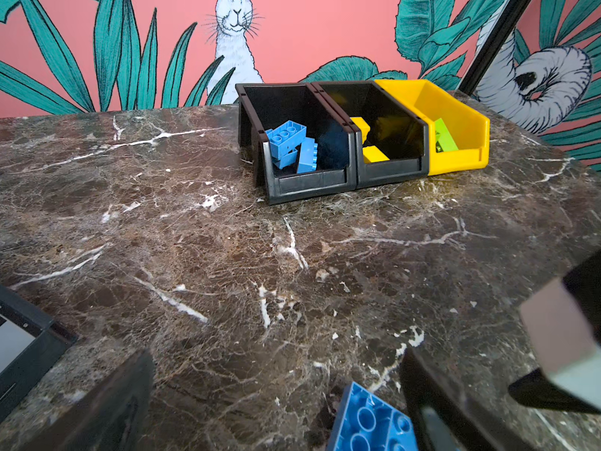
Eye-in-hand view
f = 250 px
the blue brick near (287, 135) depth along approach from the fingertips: 30.8 cm
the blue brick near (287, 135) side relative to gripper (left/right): Right
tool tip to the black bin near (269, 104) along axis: 36.5 cm
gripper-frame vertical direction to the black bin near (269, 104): Up
